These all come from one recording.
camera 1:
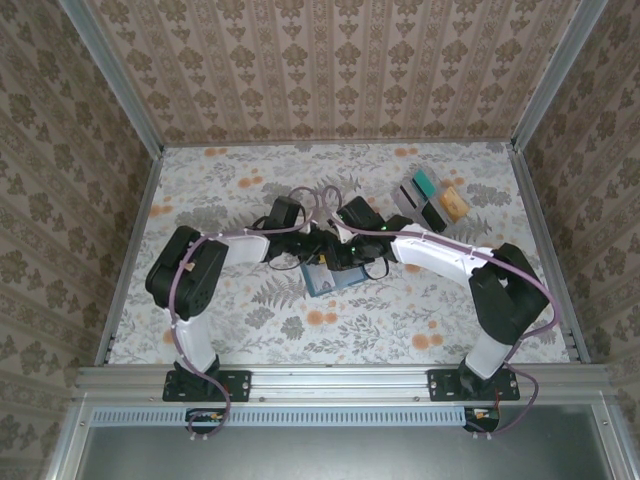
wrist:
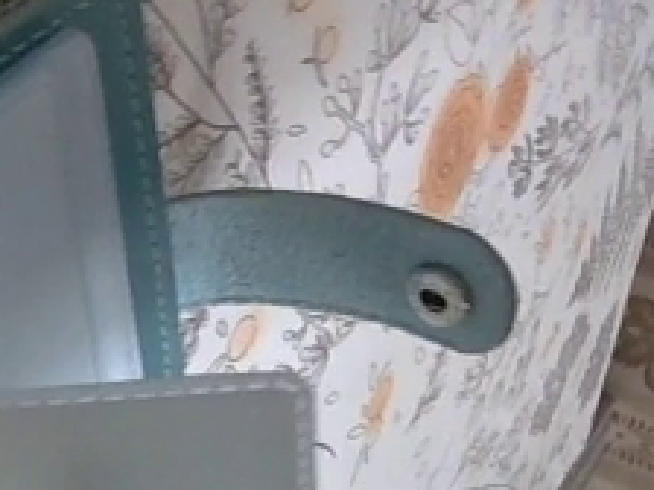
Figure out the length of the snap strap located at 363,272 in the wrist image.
4.9 cm
